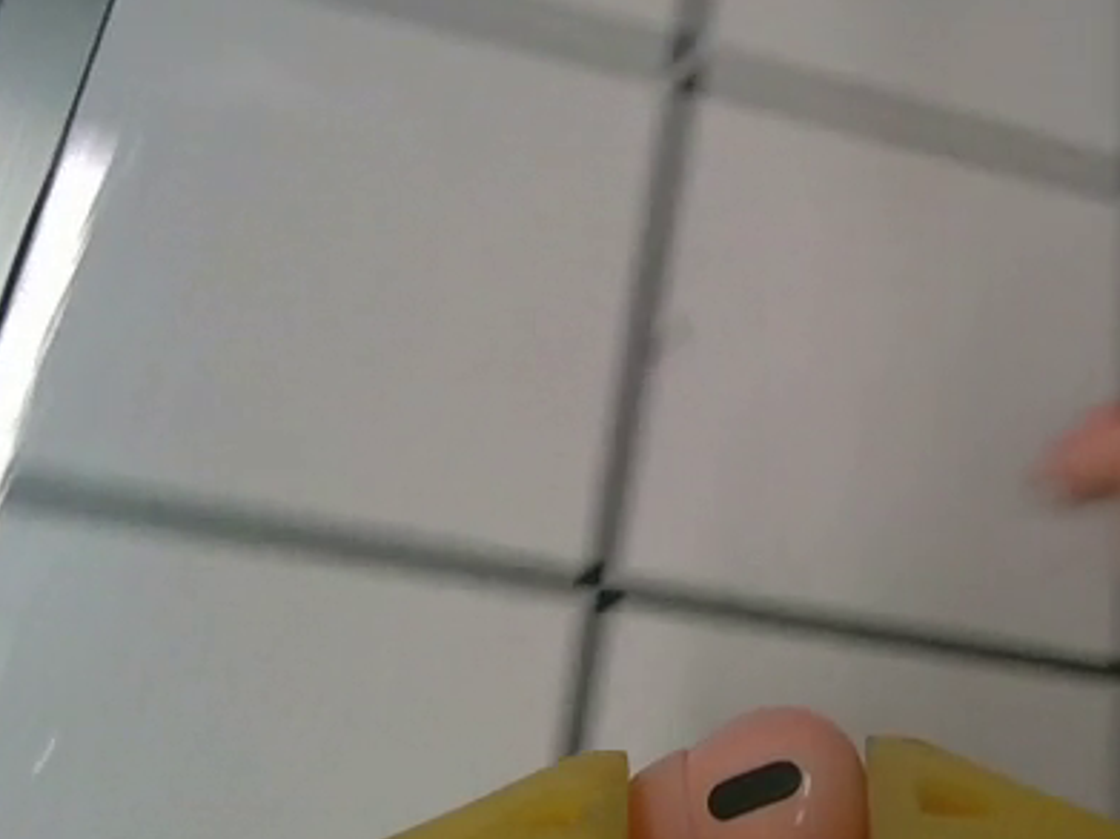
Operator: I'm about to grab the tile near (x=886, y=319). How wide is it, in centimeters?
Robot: 8.3cm
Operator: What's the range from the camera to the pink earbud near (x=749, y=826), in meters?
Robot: 0.084m
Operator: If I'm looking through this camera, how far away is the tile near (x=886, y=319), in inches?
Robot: 8.3in
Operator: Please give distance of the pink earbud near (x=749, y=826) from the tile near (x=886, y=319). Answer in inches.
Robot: 5.5in
